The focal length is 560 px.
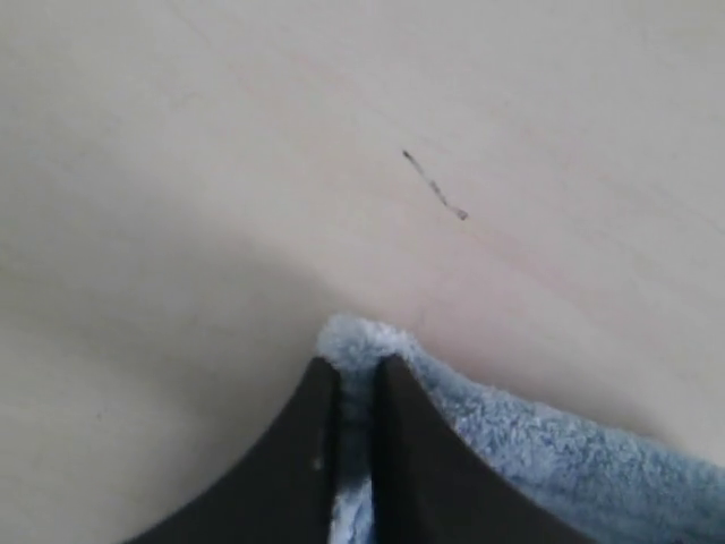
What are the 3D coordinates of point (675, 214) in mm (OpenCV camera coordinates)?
(72, -7, 128)

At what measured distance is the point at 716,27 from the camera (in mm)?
133

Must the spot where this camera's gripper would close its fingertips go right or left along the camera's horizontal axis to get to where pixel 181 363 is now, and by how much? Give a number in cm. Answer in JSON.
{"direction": "left", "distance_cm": 3.5}

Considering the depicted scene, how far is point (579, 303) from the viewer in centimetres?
12.3

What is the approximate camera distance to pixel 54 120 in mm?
112

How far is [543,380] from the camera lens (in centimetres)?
12.0

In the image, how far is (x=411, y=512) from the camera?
0.066 meters

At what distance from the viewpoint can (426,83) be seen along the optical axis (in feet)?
0.400

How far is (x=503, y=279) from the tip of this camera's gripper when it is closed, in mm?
40

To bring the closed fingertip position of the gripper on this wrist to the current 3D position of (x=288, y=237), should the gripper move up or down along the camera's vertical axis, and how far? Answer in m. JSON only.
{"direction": "up", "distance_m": 0.034}

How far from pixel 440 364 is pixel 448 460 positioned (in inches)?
1.52

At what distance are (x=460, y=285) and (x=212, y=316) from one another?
5.2 cm

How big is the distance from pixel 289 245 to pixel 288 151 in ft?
0.065

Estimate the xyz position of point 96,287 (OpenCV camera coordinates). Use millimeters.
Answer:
(-52, 8, 112)

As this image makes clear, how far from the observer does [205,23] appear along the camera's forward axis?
0.383 feet

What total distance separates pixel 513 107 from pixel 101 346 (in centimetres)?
10.0

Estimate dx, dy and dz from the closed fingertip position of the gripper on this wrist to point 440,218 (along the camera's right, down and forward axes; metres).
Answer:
(0.018, -0.038, 0.001)

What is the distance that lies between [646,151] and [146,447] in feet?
0.409

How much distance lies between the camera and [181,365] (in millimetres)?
113

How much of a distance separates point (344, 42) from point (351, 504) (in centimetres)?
9.3

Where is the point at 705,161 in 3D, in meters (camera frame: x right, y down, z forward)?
(0.080, -0.020, 0.130)

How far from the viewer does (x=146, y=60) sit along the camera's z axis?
0.115 meters
